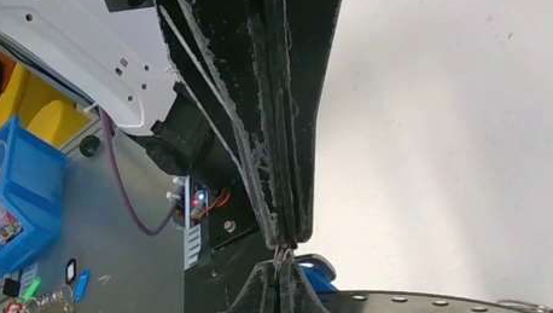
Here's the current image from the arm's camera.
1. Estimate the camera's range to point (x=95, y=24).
49.2 cm
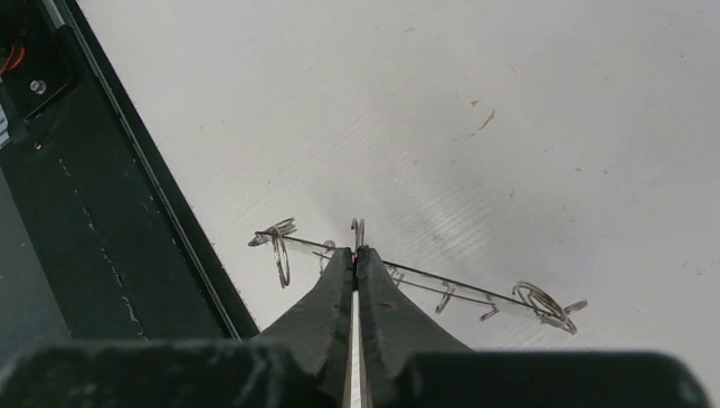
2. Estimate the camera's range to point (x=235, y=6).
41.3 cm
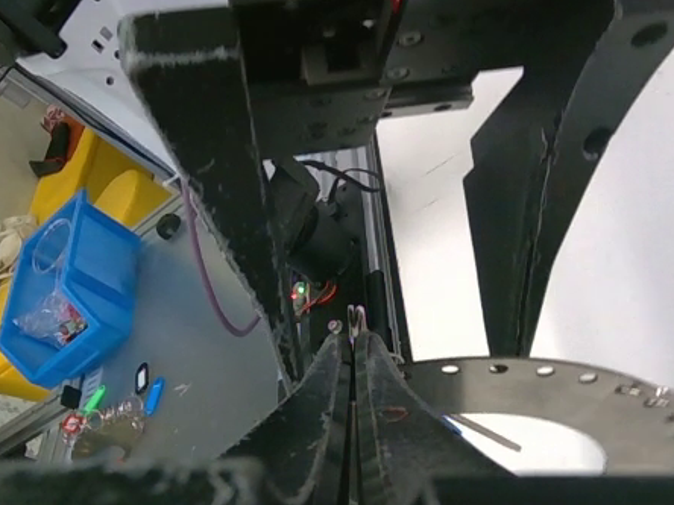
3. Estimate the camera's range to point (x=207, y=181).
14.9 cm
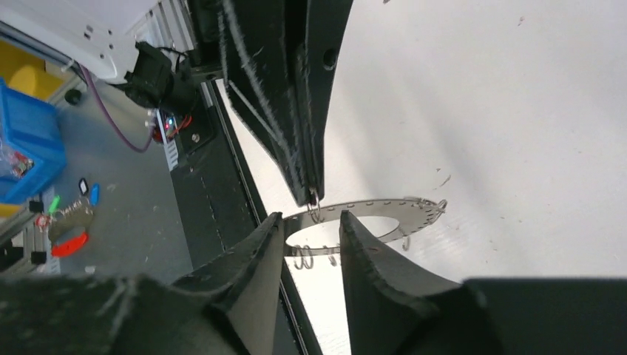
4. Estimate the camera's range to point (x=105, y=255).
60.0 cm
